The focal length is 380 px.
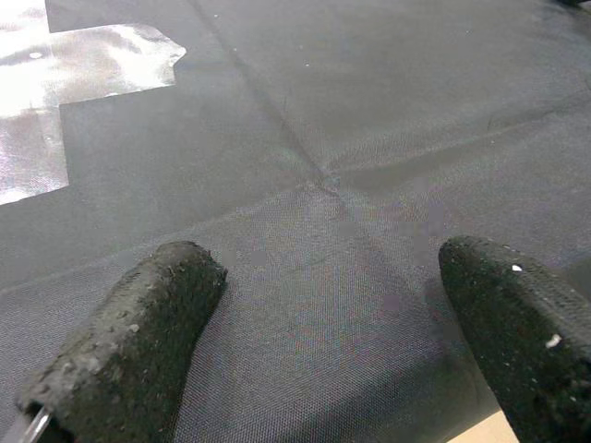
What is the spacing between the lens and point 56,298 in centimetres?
10.3

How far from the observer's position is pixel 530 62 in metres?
0.212

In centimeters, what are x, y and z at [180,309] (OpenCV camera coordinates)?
(-2.4, 1.8, 7.6)

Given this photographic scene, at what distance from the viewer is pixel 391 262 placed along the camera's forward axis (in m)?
0.120

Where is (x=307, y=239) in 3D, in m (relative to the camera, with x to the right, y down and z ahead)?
(0.003, 0.006, 0.124)

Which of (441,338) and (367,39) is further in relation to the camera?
(367,39)

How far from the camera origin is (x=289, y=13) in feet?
0.728

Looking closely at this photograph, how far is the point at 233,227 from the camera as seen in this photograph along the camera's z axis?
12.5cm

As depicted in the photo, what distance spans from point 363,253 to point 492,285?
0.050 m

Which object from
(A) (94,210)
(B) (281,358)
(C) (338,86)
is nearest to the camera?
(B) (281,358)

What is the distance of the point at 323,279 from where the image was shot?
4.49 inches

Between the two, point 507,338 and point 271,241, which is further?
point 271,241

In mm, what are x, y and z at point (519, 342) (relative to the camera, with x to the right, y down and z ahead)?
(40, 22, 67)

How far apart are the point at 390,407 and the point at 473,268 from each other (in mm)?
42

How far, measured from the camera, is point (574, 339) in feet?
0.186

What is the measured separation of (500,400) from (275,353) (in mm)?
52

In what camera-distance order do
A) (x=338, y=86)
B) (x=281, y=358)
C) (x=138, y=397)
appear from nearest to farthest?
(x=138, y=397), (x=281, y=358), (x=338, y=86)

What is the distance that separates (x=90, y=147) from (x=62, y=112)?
26 mm

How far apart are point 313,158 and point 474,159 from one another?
0.068 meters

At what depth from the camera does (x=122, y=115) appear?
0.157 meters

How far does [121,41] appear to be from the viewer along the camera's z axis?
19.1 centimetres

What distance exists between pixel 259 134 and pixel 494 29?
17.7 centimetres

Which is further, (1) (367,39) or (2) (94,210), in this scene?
(1) (367,39)
